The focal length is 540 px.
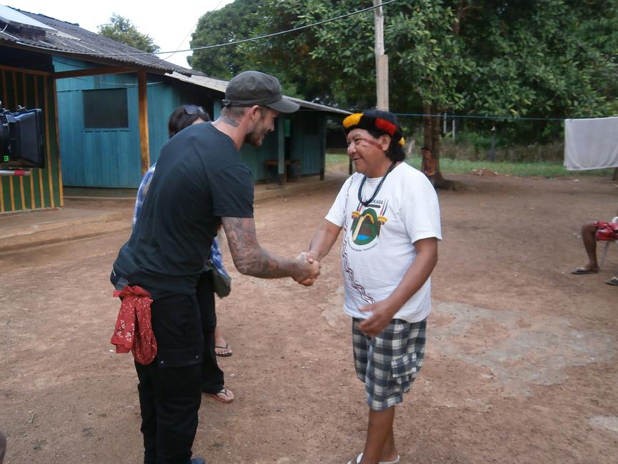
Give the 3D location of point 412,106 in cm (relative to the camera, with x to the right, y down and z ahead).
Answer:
(287, -348, 1493)

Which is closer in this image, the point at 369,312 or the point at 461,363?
the point at 369,312

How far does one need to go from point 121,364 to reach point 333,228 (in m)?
2.04

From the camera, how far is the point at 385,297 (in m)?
2.27

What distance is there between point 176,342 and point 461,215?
9.22 meters

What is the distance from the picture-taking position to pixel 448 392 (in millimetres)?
3352

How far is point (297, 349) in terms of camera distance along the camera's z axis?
409cm

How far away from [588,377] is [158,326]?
2.92 metres

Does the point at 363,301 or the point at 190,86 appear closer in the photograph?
the point at 363,301

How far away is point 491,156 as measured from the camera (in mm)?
28933

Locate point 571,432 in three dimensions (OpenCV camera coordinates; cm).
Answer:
(140, 107, 290)

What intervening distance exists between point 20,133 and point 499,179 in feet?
61.5

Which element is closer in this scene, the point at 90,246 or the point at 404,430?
the point at 404,430

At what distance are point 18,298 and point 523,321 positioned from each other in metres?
4.79

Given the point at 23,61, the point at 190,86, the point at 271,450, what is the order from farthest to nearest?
the point at 190,86 → the point at 23,61 → the point at 271,450

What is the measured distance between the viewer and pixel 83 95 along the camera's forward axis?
1272 centimetres

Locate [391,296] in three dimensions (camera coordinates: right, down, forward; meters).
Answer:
(0.33, 0.26, 2.17)

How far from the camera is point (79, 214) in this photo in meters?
9.50

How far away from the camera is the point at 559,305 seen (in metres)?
5.11

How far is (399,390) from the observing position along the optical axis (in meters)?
2.31

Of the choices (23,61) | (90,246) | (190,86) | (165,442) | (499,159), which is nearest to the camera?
(165,442)

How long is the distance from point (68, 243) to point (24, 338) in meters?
4.25

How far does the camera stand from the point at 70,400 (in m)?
3.24
